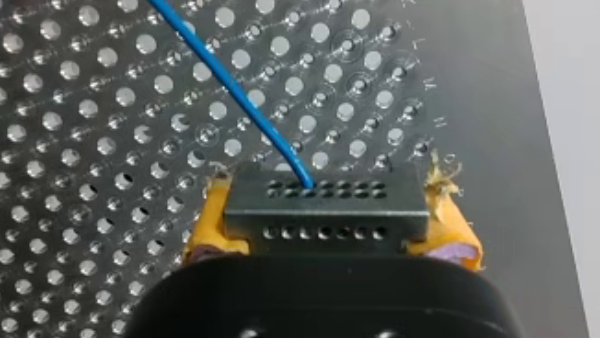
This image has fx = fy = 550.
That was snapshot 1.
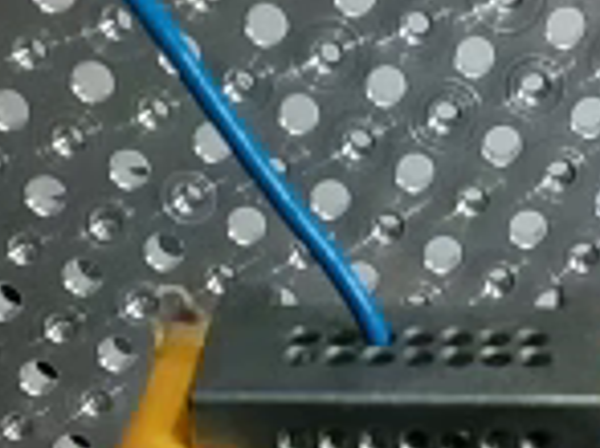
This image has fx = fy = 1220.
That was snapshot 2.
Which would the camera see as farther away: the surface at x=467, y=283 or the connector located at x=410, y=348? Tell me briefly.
My answer is the surface at x=467, y=283.
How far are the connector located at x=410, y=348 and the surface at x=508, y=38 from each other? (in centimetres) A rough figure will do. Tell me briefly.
Looks like 15 centimeters.
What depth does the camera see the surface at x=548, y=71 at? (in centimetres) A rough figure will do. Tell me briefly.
Looks like 26 centimeters.
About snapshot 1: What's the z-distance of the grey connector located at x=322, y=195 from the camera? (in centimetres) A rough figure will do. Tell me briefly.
It's 12 centimeters away.
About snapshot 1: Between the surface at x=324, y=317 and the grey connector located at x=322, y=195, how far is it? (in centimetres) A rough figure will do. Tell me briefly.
Looks like 5 centimeters.
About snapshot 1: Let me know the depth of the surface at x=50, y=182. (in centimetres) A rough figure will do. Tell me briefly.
Roughly 29 centimeters from the viewpoint.
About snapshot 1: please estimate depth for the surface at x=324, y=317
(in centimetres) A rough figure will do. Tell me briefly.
Its depth is about 8 centimeters.
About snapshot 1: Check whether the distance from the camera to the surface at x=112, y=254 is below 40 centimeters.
Yes.
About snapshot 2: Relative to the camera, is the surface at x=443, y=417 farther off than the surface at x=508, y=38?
No.
